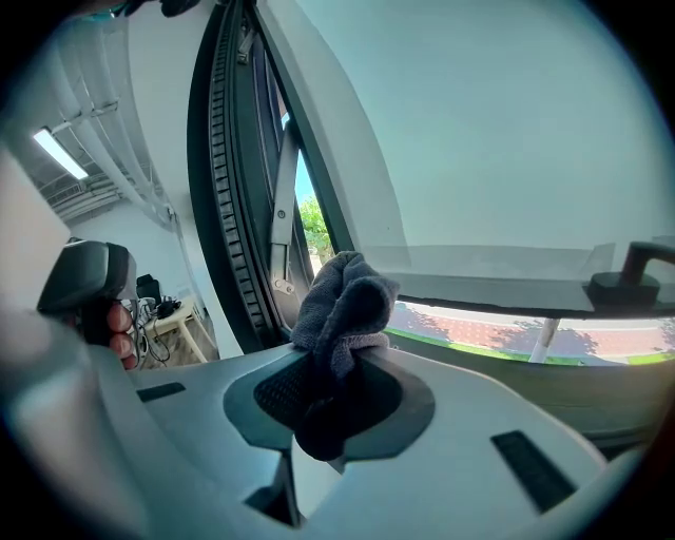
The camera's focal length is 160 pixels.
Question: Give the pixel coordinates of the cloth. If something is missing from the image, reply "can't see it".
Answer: (x=340, y=307)

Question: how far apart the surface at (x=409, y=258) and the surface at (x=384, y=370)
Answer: 191 mm

